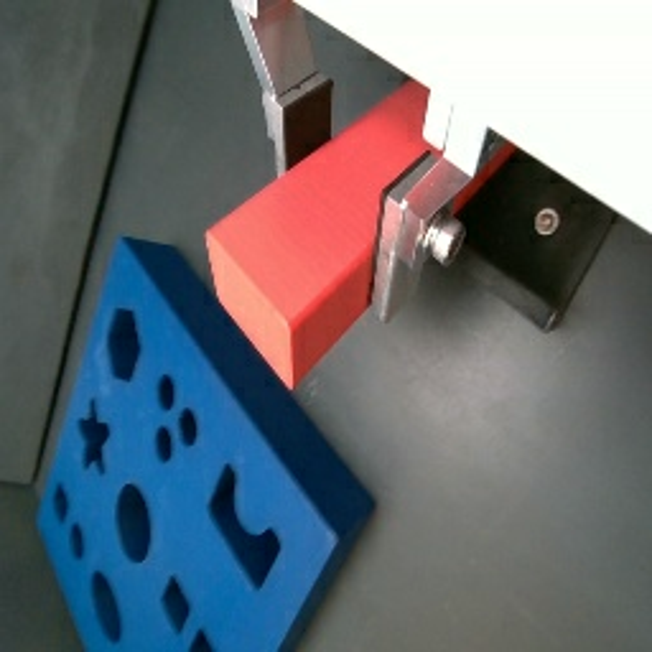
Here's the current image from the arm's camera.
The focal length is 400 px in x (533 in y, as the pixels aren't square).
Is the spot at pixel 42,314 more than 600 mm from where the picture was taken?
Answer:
Nope.
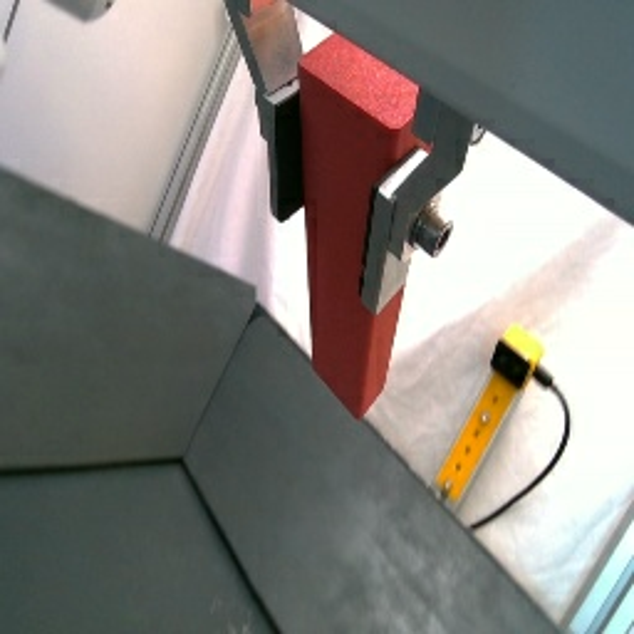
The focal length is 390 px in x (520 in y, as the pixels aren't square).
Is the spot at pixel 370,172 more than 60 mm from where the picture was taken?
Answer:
Yep.
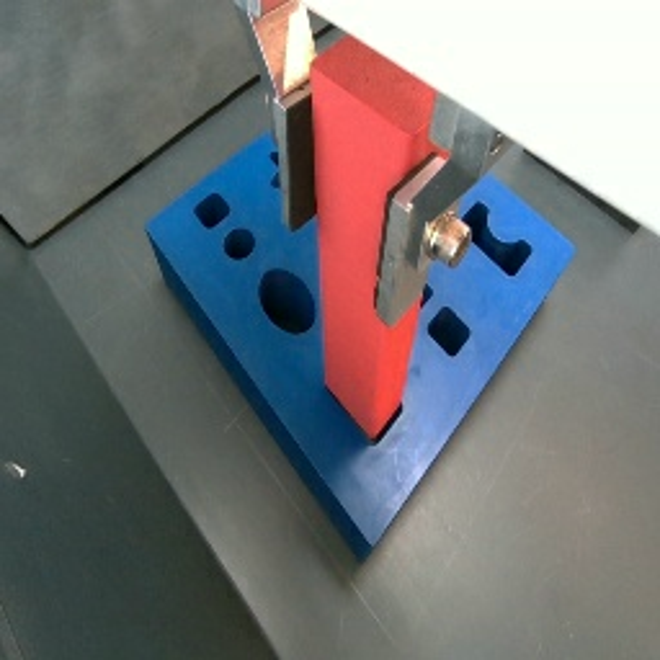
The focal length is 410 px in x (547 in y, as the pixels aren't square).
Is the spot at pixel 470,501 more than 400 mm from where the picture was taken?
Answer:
Nope.
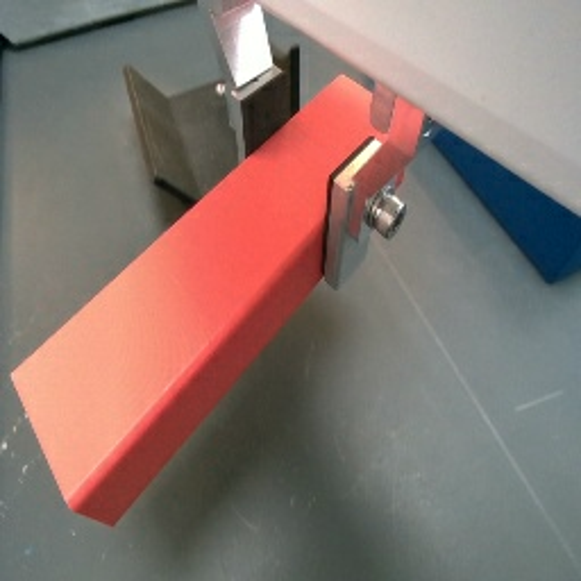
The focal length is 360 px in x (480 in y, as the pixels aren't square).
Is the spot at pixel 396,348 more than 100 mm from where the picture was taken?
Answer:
Yep.
